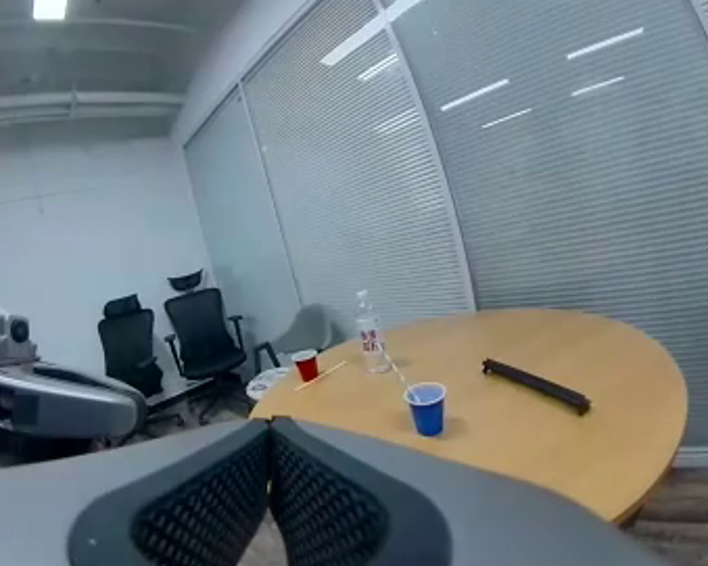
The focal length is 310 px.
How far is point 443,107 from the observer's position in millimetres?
1185

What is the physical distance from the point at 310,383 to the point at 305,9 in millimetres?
1820

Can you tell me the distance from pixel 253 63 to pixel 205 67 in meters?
0.678

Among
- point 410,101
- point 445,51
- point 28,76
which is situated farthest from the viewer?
point 28,76

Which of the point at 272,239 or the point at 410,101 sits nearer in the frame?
the point at 410,101

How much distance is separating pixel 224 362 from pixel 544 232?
2218 millimetres

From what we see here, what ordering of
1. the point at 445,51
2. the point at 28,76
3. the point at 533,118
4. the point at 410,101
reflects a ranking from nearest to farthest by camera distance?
the point at 533,118
the point at 445,51
the point at 410,101
the point at 28,76

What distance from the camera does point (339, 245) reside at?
1.714 m

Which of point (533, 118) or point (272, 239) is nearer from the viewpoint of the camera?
point (533, 118)

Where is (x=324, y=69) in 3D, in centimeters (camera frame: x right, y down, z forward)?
(-10.7, -110.2, 144.3)

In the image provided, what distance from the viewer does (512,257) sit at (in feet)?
3.949

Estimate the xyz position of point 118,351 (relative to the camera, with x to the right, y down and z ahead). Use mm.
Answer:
(-1808, 572, 1992)

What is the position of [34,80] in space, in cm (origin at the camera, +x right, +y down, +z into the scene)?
(-259.4, -175.9, 148.8)

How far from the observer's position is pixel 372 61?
128.7cm

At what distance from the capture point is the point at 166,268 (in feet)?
8.173

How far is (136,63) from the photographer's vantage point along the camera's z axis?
2137 millimetres

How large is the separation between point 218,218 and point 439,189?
1.874m

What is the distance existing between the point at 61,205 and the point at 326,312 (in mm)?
2380

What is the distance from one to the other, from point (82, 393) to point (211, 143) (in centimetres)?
260.9

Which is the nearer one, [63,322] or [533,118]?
[533,118]

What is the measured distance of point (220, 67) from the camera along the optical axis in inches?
74.86

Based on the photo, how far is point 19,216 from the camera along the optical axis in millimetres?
1608

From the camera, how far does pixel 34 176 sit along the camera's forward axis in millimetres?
1685
